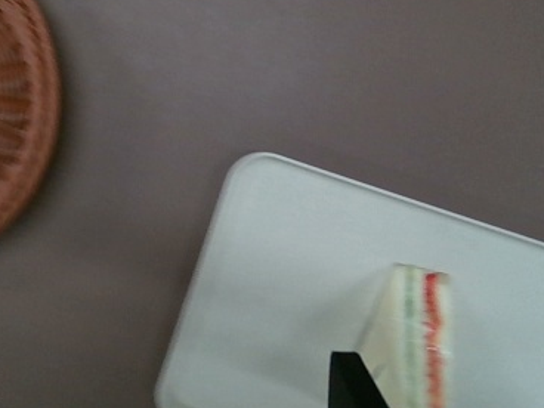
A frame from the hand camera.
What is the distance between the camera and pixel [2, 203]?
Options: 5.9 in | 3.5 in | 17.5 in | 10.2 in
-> 17.5 in
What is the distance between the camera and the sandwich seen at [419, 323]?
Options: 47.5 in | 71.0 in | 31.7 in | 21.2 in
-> 21.2 in
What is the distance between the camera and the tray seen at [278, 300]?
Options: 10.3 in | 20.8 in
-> 20.8 in
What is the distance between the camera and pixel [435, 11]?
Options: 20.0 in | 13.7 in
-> 20.0 in
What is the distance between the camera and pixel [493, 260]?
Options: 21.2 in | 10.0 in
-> 21.2 in
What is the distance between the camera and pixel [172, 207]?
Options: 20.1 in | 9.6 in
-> 20.1 in
